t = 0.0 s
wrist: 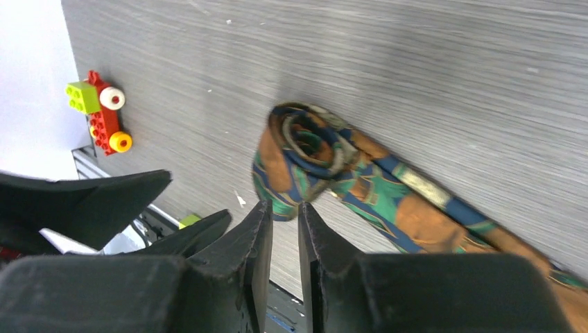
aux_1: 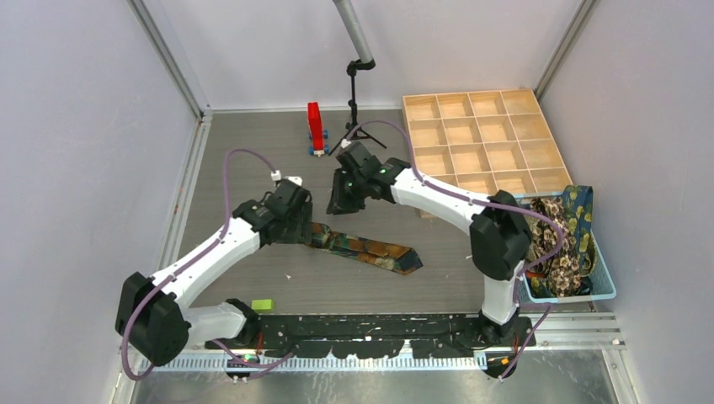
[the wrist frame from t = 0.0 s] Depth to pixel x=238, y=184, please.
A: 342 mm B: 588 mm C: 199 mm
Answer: A: 342 mm
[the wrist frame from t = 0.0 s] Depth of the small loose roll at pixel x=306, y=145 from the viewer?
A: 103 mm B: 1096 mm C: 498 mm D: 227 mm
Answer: D: 227 mm
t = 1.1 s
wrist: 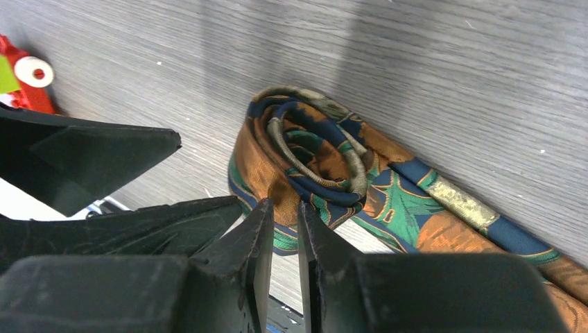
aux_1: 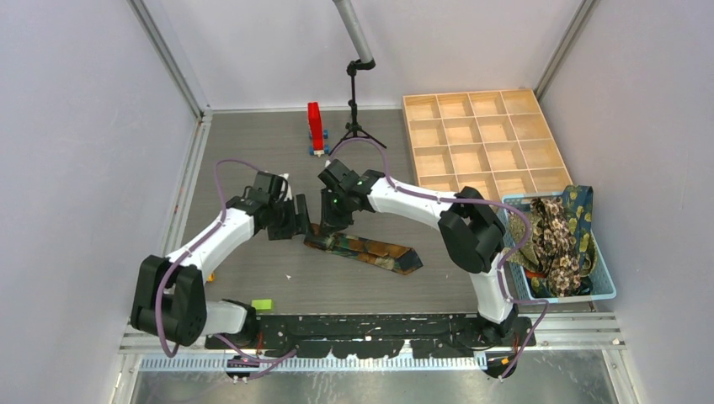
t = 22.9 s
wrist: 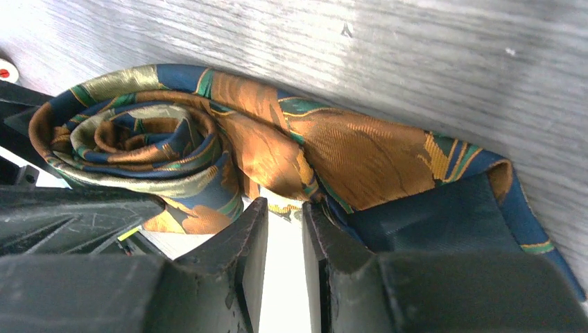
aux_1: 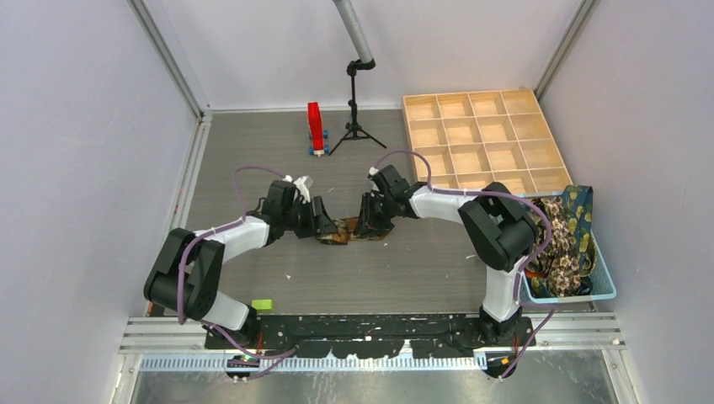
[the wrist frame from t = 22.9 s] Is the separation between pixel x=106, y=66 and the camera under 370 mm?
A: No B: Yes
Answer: B: Yes
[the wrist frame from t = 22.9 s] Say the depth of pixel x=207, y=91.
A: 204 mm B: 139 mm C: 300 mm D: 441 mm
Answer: B: 139 mm
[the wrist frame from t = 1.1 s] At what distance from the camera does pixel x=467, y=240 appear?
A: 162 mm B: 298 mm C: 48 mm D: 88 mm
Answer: A: 162 mm
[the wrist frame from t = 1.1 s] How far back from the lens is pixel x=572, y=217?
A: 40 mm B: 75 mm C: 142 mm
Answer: C: 142 mm
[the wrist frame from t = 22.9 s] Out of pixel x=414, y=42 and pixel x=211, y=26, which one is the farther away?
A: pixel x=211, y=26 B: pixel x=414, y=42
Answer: A: pixel x=211, y=26
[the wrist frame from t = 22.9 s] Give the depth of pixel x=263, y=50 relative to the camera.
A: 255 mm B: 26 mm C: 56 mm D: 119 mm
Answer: D: 119 mm
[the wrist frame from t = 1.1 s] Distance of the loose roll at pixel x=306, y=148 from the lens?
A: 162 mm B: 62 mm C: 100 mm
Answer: A: 162 mm
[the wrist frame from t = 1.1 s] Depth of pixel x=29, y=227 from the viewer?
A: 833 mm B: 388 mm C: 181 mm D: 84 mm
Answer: D: 84 mm
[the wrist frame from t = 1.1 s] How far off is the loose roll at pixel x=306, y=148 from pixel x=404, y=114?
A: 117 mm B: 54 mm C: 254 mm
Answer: B: 54 mm
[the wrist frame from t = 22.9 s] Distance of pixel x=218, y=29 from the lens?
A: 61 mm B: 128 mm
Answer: B: 128 mm
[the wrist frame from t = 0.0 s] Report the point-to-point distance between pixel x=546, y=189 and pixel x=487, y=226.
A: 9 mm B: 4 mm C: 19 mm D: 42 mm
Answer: D: 42 mm
